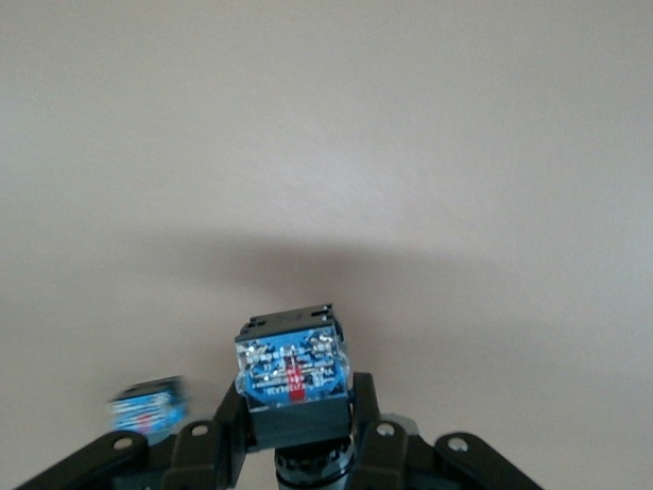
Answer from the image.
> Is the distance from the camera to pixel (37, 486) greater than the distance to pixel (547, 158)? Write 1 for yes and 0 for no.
0
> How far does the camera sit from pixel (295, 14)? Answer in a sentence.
From the viewpoint of this photo, pixel (295, 14) is 25.7 cm away.
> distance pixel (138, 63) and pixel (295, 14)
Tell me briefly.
distance from pixel (138, 63) to pixel (295, 14) is roughly 10.3 cm
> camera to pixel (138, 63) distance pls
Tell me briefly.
Pixel (138, 63) has a depth from the camera of 25.9 cm.
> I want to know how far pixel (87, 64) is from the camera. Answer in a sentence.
Seen from the camera, pixel (87, 64) lies at a depth of 25.9 cm.
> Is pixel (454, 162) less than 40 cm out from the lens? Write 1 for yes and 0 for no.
1
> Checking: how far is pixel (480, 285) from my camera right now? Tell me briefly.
In camera coordinates, pixel (480, 285) has a depth of 26.9 cm.
